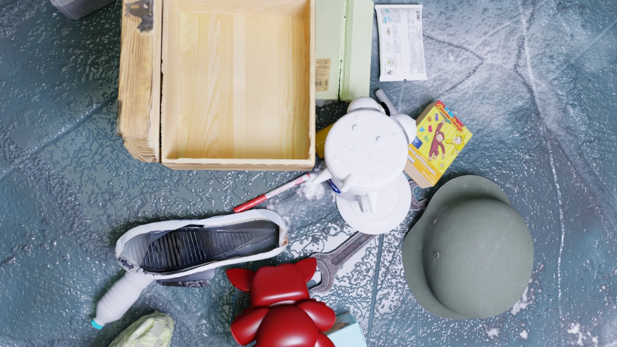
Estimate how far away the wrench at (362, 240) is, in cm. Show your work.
Edge pixels: (309, 289), (414, 196)
True span parallel to the image plane ~ 25.1 cm
Span in the image = sqrt((414 - 309)**2 + (289 - 196)**2) = 140 px
Focal length ~ 520 px
Depth = focal length * true span / span in the image = 520 * 25.1 / 140 = 93.2 cm
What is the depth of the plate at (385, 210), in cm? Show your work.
Edge pixels: (340, 214), (410, 190)
True span parallel to the image plane ~ 13.2 cm
Span in the image = sqrt((410 - 340)**2 + (214 - 190)**2) = 74 px
Depth = focal length * true span / span in the image = 520 * 13.2 / 74 = 92.8 cm
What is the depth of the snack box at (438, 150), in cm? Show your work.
Edge pixels: (454, 114), (409, 175)
True span parallel to the image plane ~ 13.4 cm
Span in the image = sqrt((454 - 409)**2 + (175 - 114)**2) = 76 px
Depth = focal length * true span / span in the image = 520 * 13.4 / 76 = 91.7 cm
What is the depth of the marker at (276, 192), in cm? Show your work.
Edge pixels: (233, 211), (311, 175)
True span parallel to the image plane ~ 14.7 cm
Span in the image = sqrt((311 - 233)**2 + (211 - 175)**2) = 86 px
Depth = focal length * true span / span in the image = 520 * 14.7 / 86 = 88.9 cm
